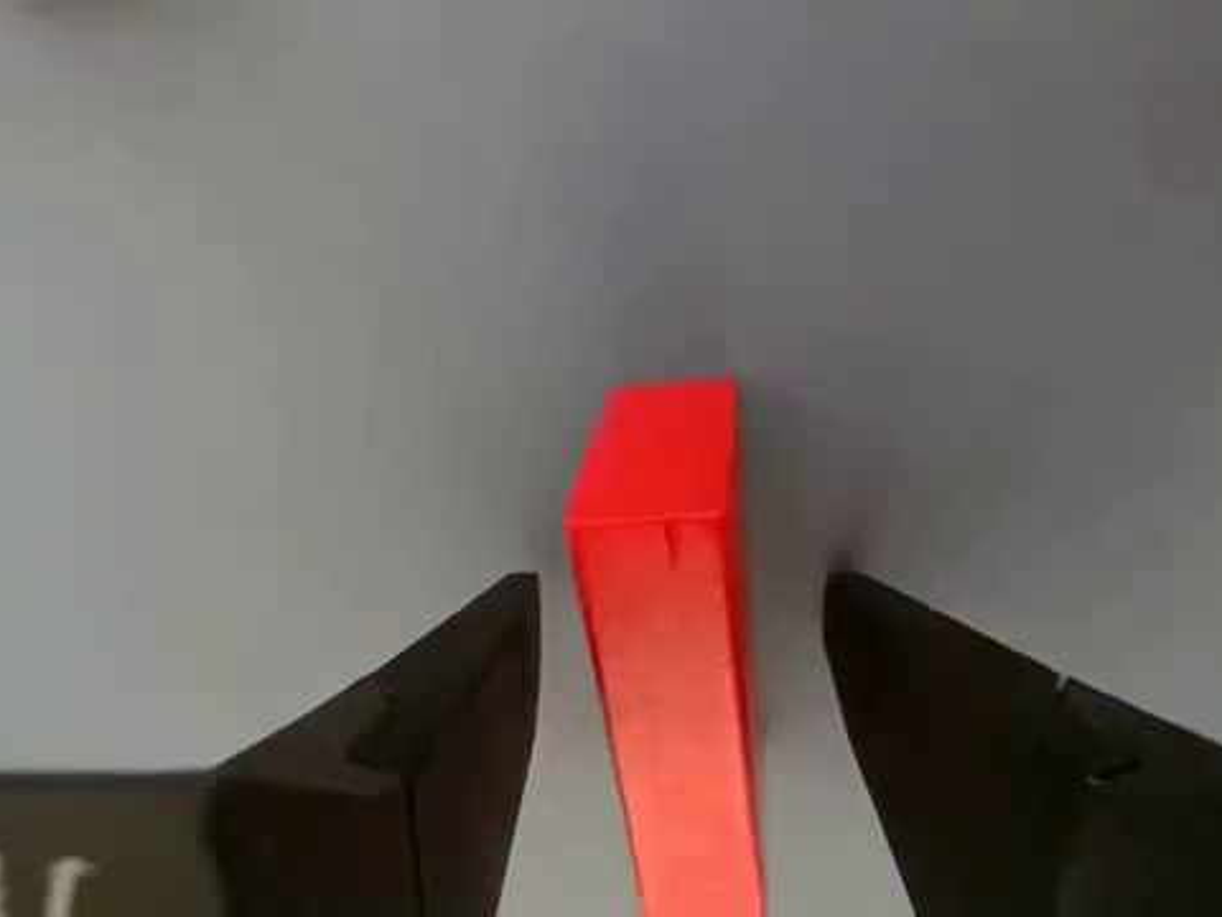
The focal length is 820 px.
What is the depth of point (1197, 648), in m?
0.105
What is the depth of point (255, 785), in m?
0.037
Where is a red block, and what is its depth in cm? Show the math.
Location: (665, 635)
Edges: (590, 656), (745, 647)
Span in pixels = √((745 − 590)² + (656 − 647)²) = 155 px
Actual span ≈ 1.6 cm
Distance from the camera = focal length × actual span ÷ span in pixels = 820 × 1.6 ÷ 155 = 8.5 cm
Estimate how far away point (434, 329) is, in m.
0.101
